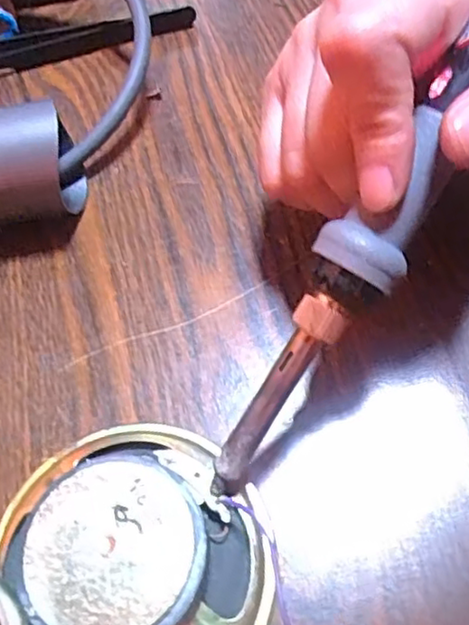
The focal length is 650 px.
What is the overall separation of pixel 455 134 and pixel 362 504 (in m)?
0.099

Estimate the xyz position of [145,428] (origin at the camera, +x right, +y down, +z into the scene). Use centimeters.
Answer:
(-2.5, 3.3, 18.9)

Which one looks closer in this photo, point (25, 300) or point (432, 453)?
point (432, 453)

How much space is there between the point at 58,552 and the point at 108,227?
11.8 cm

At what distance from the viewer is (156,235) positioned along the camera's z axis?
0.753ft

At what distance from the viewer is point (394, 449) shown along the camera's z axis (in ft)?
0.611

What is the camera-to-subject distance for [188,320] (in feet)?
0.694

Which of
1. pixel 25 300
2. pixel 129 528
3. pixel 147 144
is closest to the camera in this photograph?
pixel 129 528

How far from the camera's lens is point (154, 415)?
19.5 cm

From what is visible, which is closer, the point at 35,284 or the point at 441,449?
the point at 441,449

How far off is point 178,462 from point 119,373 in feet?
0.128

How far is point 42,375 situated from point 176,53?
0.158 m

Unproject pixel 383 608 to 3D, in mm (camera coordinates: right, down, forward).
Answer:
(37, 73, 163)

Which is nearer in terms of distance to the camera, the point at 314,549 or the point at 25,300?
the point at 314,549

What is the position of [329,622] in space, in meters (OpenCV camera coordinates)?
(0.023, 0.076, 0.162)

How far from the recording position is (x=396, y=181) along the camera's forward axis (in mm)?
150

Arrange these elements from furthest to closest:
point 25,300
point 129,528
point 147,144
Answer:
point 147,144 → point 25,300 → point 129,528

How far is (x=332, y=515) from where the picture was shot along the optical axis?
0.177m

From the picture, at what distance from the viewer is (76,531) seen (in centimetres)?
15.5

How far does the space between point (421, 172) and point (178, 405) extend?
9.6cm

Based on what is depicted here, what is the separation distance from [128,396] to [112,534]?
51mm

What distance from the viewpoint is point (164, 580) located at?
0.148 meters

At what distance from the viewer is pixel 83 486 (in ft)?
0.528
